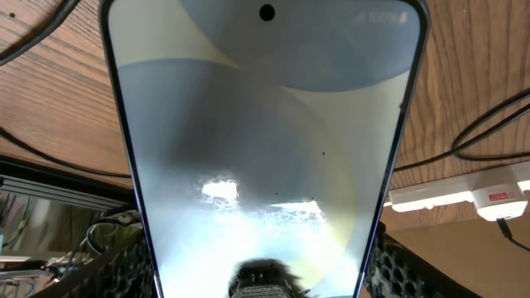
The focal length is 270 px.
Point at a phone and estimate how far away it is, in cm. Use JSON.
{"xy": [263, 85], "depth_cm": 6.5}
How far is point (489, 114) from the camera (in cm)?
23.2
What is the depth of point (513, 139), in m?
0.276
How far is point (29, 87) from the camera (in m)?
0.179
